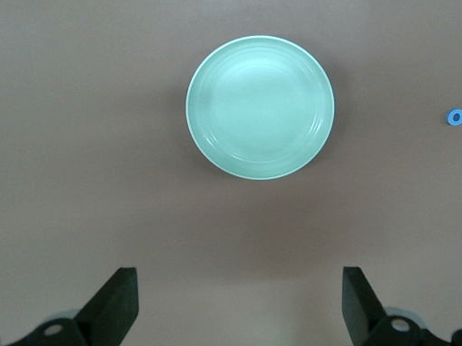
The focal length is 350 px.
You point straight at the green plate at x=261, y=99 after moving 0.8cm to the right and 9.5cm up.
